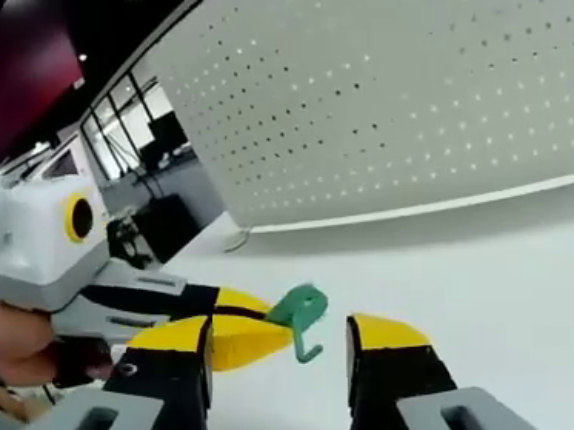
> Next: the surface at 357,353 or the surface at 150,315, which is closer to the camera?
the surface at 357,353
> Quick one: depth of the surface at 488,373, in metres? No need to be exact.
0.18 metres
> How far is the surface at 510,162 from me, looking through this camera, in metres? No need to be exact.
0.30 metres
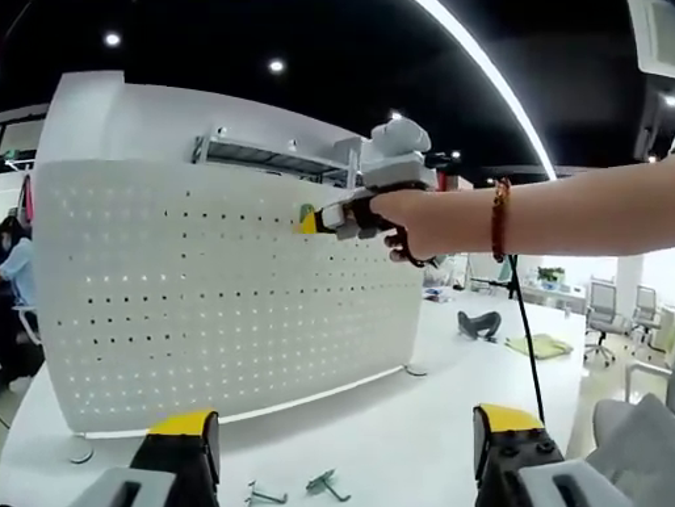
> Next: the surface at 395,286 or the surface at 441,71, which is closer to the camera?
the surface at 395,286
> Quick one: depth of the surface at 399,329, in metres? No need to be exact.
0.59 metres
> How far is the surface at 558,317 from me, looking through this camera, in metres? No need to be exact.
1.19 metres
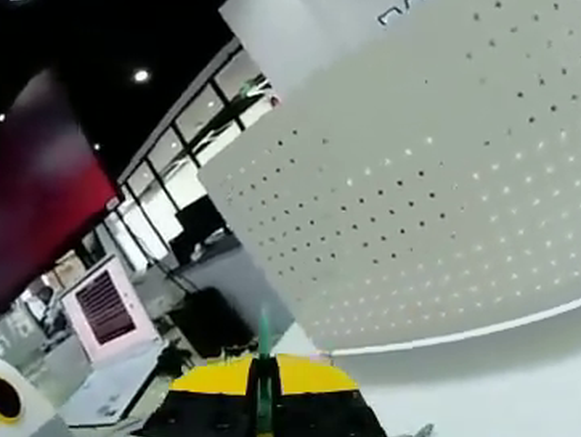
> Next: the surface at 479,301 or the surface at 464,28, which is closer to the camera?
the surface at 464,28
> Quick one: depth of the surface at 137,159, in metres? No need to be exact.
5.13 metres
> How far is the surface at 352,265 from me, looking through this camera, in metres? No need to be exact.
0.43 metres
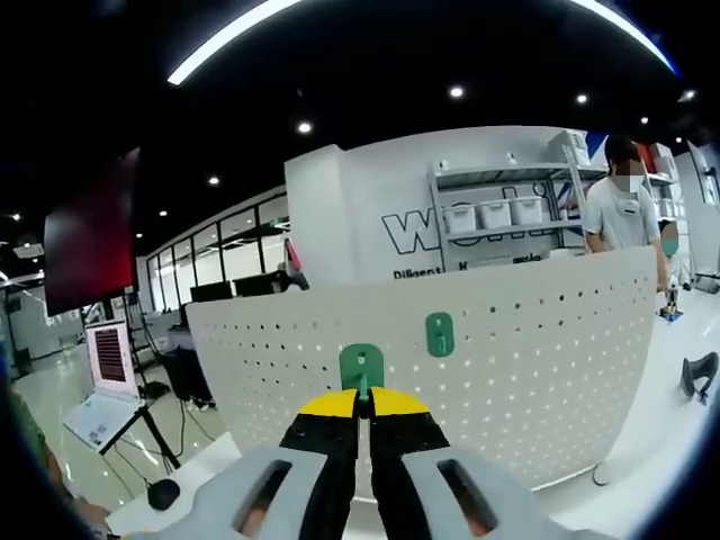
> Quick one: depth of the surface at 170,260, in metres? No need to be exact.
4.21 metres
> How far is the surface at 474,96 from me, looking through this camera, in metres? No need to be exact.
1.91 metres
